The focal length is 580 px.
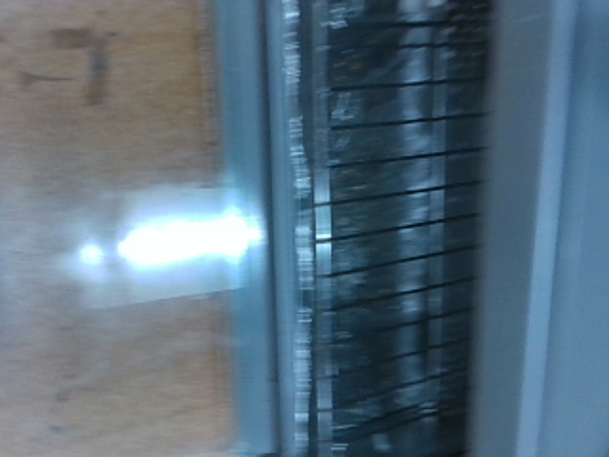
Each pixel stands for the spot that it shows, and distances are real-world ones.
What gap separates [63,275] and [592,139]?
0.304 metres

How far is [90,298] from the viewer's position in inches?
14.58

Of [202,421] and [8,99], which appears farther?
[202,421]

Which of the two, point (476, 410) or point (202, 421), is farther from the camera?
point (202, 421)

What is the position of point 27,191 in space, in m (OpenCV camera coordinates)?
(-0.167, -0.020, 0.343)

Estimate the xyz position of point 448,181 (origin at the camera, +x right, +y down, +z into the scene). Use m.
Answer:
(0.090, -0.029, 0.389)

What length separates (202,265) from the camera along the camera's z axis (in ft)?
1.309

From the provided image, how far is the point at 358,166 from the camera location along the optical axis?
363mm

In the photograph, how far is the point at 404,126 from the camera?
372 mm

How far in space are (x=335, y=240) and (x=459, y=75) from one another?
0.426ft

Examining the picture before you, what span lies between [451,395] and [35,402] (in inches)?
10.75

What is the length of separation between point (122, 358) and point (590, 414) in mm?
285

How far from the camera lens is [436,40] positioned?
364 mm

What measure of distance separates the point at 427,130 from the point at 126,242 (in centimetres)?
20.7

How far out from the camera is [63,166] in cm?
35.0

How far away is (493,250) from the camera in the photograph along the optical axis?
0.201 m

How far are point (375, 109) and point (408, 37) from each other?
48mm

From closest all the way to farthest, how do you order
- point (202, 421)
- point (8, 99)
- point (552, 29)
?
point (552, 29), point (8, 99), point (202, 421)

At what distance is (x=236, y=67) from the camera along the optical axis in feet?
1.033

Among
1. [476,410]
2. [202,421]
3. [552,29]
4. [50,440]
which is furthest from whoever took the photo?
[202,421]

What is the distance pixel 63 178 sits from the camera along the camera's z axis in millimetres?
351

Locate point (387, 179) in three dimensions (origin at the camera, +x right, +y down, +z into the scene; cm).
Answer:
(4.7, -3.0, 37.3)

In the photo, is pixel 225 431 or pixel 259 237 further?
pixel 225 431
